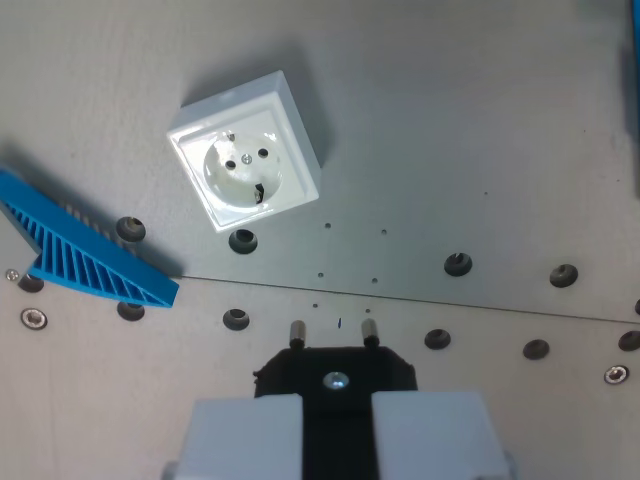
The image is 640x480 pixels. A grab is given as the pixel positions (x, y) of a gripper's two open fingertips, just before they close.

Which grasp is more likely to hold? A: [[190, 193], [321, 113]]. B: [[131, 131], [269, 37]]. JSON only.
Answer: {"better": "A", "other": "slips"}

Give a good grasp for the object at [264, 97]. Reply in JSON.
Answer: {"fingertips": [[181, 172], [321, 121]]}

